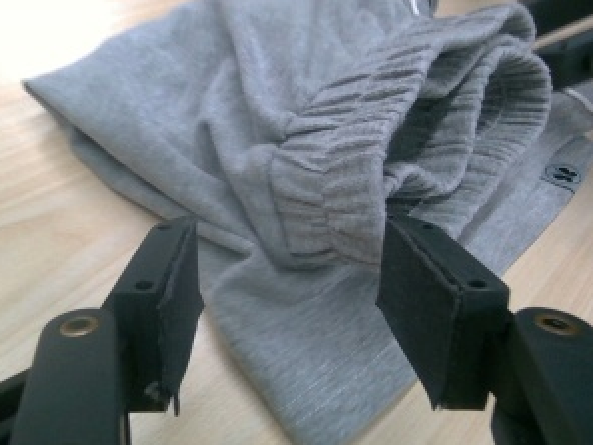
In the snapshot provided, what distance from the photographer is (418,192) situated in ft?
0.546

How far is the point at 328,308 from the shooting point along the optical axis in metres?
0.164

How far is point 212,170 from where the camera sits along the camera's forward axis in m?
0.170

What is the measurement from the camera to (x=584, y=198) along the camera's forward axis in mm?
243

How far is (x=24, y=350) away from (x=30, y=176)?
0.233ft

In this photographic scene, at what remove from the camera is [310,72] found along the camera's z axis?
19.0 centimetres

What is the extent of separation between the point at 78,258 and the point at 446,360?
0.129 metres

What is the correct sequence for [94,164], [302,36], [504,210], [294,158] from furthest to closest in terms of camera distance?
1. [504,210]
2. [302,36]
3. [94,164]
4. [294,158]

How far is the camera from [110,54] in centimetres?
18.0

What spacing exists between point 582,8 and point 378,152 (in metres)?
0.184

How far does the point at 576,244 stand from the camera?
22.2 centimetres

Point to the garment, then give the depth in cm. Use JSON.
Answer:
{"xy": [324, 172], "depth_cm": 13.4}

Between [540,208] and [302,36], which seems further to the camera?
[540,208]

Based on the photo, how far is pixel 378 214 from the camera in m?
0.118

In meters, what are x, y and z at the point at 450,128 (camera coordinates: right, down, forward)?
(0.058, -0.036, 0.173)

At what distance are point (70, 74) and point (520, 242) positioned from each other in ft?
0.699

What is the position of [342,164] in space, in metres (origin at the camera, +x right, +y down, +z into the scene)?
(0.013, -0.017, 0.128)

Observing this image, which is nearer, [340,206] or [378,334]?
[340,206]
